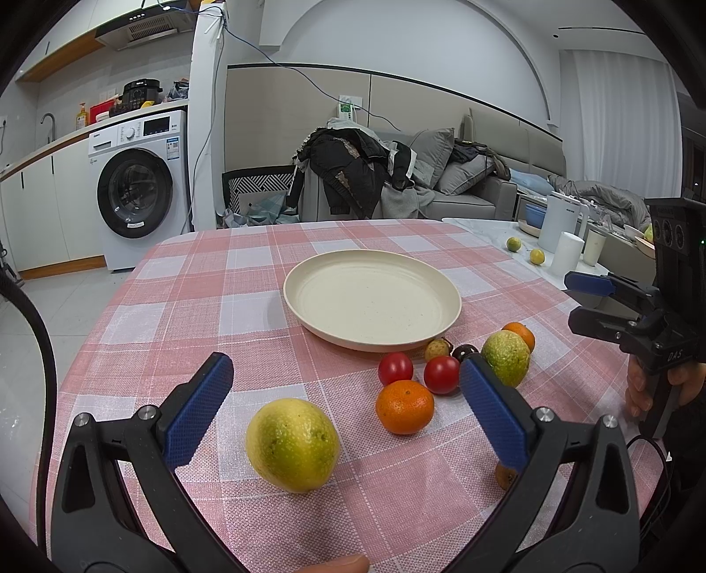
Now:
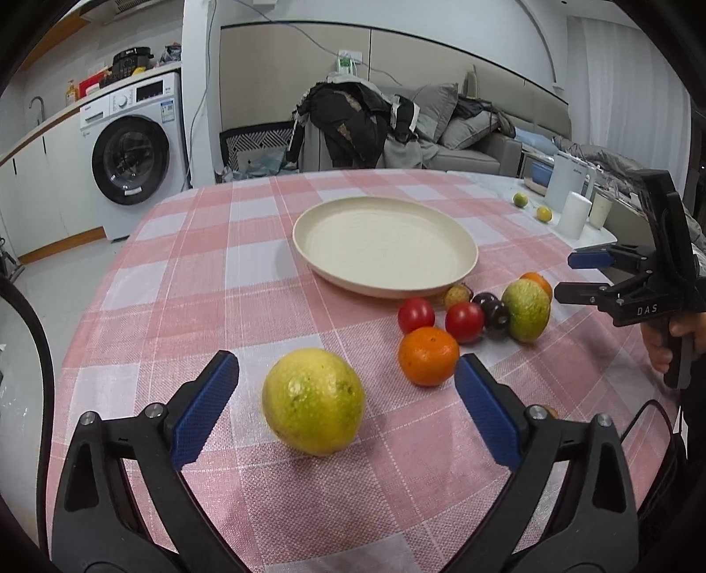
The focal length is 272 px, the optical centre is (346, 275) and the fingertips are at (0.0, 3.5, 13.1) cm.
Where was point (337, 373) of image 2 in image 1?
[312, 422]
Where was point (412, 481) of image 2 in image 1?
[384, 520]
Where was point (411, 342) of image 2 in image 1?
[387, 394]
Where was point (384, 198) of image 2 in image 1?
[375, 251]
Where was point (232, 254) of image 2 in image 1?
[227, 302]
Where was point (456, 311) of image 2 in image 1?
[434, 364]
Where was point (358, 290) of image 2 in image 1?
[342, 344]
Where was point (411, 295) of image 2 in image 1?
[392, 349]
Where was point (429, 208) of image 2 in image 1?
[418, 261]
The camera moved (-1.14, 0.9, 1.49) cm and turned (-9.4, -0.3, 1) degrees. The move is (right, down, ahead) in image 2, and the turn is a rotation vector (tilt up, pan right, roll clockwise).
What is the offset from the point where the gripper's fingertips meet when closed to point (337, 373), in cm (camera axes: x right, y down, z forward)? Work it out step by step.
Same point in image 1: (312, 422)
Lens distortion: too large to triangulate
Depth ≈ 11.7 cm
Right of the camera ≈ -0.4 cm
Down from the camera ≈ 4.4 cm
Offset = (right, down, depth) - fingertips = (-0.4, 4.4, 11.7) - (0.0, 3.5, 13.1) = (-0.4, 0.9, -1.4) cm
Between the fingers? yes
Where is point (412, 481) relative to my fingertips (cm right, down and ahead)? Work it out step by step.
Same point in image 1: (384, 520)
Lens distortion: too large to triangulate
Depth ≈ 11.4 cm
Right of the camera ≈ 3.7 cm
Down from the camera ≈ 11.4 cm
Offset = (right, down, depth) - fingertips = (3.7, 11.4, 11.4) - (0.0, 3.5, 13.1) = (3.7, 7.9, -1.7) cm
Between the fingers? no
